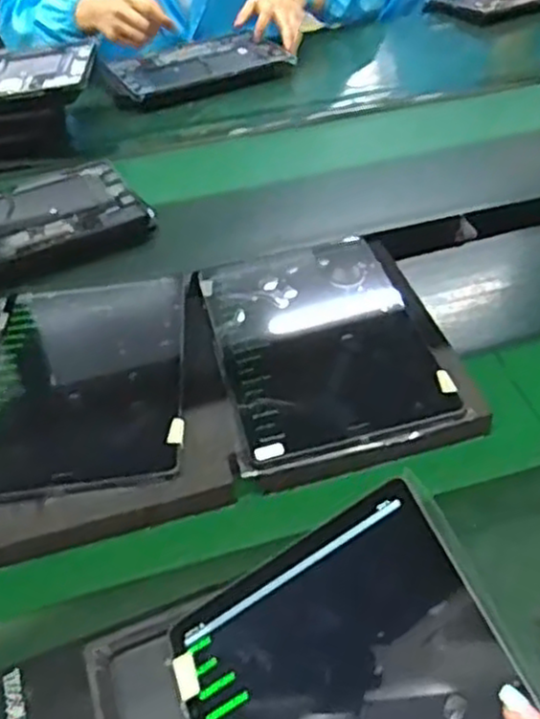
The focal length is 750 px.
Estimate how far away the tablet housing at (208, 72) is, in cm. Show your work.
Opposite edges: (105, 90), (288, 53)
Actual size ≈ 29.1 cm
Size in pixels = sqrt((288 - 105)^2 + (90 - 53)^2) = 187 px
Distance from the camera = focal length * actual size / size in pixels = 750 * 29.1 / 187 = 116.7 cm
